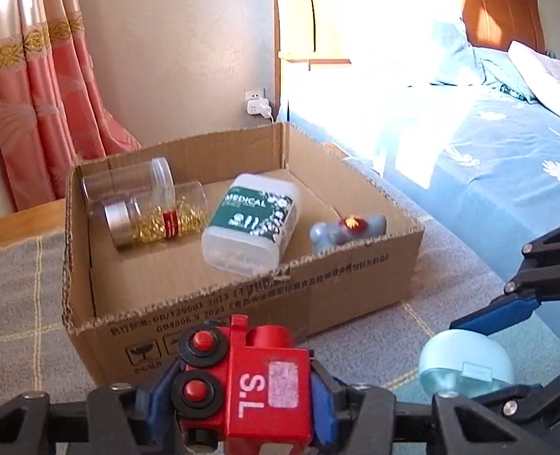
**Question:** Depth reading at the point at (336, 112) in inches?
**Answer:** 46.0

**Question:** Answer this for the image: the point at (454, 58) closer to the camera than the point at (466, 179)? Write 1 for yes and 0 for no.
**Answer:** 0

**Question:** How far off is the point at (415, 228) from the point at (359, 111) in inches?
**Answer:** 34.2

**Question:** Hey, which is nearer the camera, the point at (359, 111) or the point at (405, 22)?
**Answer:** point at (359, 111)

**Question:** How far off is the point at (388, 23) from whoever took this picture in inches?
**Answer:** 54.0

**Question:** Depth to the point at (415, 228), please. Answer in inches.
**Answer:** 11.0

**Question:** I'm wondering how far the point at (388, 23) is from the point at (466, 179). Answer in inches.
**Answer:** 36.0

